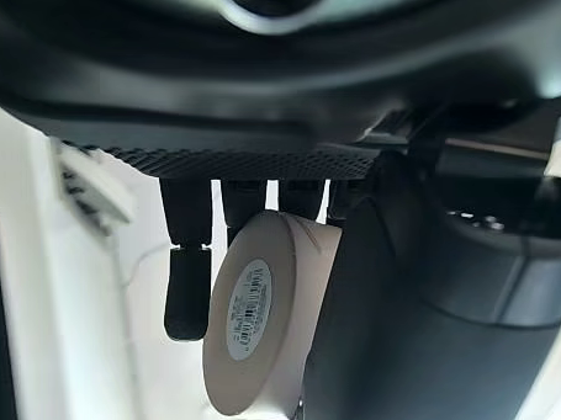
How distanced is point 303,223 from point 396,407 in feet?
0.220

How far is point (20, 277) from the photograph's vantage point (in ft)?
1.196

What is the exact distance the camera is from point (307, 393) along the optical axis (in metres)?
0.080

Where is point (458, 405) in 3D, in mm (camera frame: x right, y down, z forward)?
(29, 32, 58)

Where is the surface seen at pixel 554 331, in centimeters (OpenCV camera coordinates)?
(4.0, 1.8, 5.3)

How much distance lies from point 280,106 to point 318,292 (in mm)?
62

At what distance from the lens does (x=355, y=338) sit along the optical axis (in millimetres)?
64

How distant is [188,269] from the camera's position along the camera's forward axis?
0.485 feet

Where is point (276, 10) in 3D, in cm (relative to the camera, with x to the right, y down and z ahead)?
(0.0, -2.4, 4.8)

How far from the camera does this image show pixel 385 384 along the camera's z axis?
0.060 meters

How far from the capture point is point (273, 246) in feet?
0.395

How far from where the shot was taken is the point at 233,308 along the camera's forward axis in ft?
0.428

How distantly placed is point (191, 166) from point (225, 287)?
0.057 m

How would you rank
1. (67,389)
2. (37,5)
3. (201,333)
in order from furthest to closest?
(67,389), (201,333), (37,5)

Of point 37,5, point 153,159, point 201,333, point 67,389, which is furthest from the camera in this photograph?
point 67,389

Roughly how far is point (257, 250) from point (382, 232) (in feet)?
0.240

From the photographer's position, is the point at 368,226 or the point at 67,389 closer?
the point at 368,226

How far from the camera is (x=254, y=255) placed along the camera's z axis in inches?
5.08

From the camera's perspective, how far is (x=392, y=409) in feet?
0.199

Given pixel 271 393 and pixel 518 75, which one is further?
pixel 271 393

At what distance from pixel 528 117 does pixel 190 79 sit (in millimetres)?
48

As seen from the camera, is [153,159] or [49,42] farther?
[153,159]
